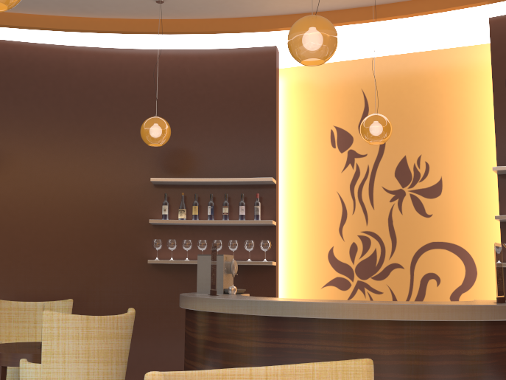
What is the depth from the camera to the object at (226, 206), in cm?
699.2
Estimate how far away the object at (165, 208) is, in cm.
705.2
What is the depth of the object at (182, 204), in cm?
705.8
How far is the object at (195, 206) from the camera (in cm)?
704.0
